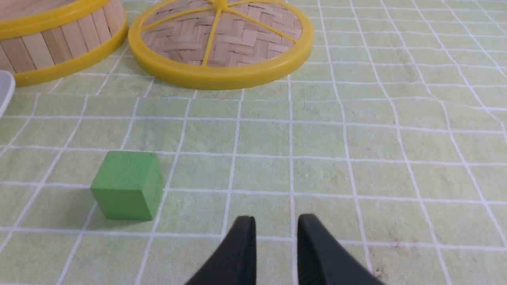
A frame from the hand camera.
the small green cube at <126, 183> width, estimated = 0.05 m
